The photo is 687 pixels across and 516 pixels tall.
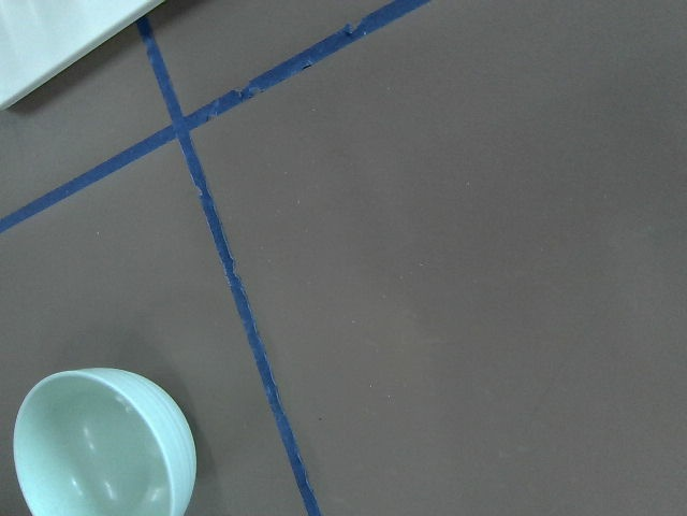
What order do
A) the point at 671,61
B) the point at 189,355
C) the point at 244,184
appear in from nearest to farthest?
the point at 671,61, the point at 244,184, the point at 189,355

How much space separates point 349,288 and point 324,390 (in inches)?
2.75

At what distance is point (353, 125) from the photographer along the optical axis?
295mm

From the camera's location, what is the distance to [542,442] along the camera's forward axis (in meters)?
0.277

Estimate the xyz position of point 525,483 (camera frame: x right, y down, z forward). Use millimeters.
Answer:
(103, 129, 283)

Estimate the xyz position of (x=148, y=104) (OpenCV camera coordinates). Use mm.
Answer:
(-136, -105, 344)

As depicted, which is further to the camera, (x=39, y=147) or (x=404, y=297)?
(x=39, y=147)

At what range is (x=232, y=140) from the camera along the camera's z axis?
1.064ft

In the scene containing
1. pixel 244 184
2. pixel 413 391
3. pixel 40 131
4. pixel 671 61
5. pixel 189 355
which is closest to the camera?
pixel 671 61

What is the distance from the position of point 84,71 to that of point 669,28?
367 millimetres

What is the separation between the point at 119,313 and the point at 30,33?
22.0cm

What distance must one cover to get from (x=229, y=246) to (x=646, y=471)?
10.84 inches

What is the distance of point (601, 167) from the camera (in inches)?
9.96

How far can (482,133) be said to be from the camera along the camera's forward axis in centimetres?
27.1

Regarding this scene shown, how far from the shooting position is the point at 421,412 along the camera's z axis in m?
0.300

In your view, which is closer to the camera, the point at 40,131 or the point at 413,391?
the point at 413,391

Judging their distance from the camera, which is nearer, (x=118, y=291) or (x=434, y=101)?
(x=434, y=101)

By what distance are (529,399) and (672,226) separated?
0.381ft

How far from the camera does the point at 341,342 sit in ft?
1.026

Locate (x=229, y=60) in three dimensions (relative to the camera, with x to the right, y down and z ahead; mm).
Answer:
(-74, -125, 319)

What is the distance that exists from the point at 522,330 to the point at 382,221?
10.0cm

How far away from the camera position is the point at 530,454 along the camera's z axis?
0.919ft

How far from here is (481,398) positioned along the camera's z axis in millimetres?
286
